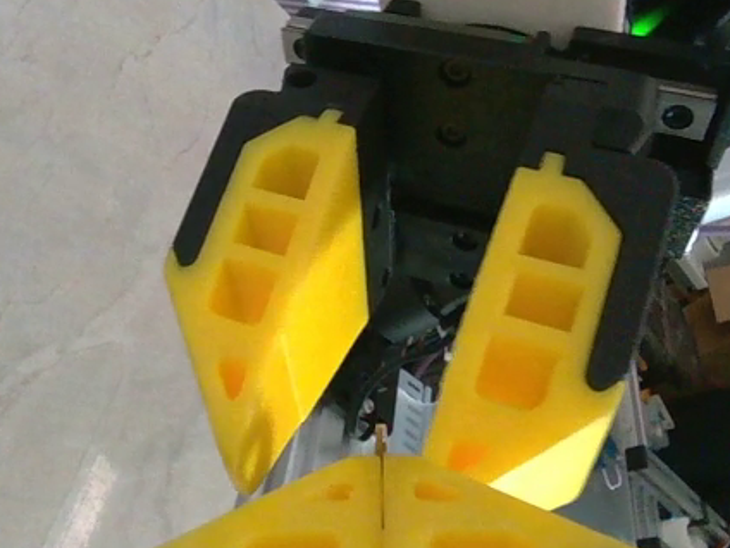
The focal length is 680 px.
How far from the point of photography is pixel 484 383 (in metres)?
0.105

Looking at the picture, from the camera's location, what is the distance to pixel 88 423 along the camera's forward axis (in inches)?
13.50

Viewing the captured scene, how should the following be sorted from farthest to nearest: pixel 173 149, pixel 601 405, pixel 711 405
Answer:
pixel 711 405 → pixel 173 149 → pixel 601 405

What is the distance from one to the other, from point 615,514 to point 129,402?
0.599m

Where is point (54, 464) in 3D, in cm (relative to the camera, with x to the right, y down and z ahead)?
(-14.6, 8.9, 32.3)

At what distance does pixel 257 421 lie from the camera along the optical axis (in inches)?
4.34

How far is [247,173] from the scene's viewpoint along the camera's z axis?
0.123 meters

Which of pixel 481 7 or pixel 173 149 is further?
pixel 173 149

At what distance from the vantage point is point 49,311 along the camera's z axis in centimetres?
34.7

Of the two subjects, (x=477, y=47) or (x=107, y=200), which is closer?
(x=477, y=47)

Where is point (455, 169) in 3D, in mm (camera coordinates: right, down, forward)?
(20, -23, 148)

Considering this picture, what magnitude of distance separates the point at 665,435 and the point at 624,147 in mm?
3338

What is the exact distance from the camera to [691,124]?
0.132 metres

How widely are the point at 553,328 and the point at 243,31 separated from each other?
522 millimetres

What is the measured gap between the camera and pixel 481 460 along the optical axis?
99 millimetres

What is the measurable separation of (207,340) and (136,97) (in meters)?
0.377

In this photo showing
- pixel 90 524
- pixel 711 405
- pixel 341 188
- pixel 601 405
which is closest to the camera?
pixel 601 405

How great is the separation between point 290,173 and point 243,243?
1.6 cm

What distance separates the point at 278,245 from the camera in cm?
12.4

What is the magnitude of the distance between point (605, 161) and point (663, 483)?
0.872 metres

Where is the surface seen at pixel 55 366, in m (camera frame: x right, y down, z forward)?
(-0.154, 0.046, 0.340)

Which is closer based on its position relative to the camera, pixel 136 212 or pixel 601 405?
pixel 601 405

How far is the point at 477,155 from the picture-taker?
5.63 inches
